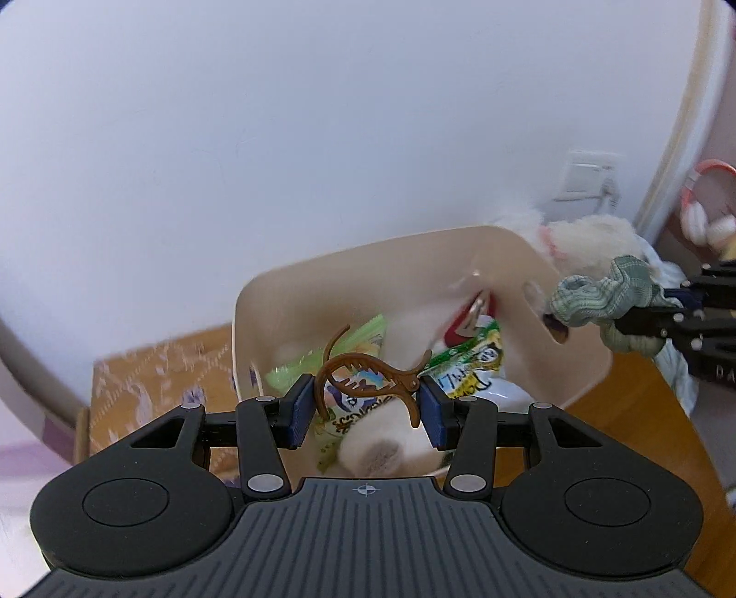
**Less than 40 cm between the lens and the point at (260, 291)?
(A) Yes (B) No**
(A)

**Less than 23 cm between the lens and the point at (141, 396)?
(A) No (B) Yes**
(A)

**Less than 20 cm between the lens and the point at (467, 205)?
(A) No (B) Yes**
(A)

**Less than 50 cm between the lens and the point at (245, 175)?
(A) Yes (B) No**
(A)

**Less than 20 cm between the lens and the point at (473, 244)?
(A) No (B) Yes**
(A)

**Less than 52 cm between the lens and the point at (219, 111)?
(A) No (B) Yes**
(B)

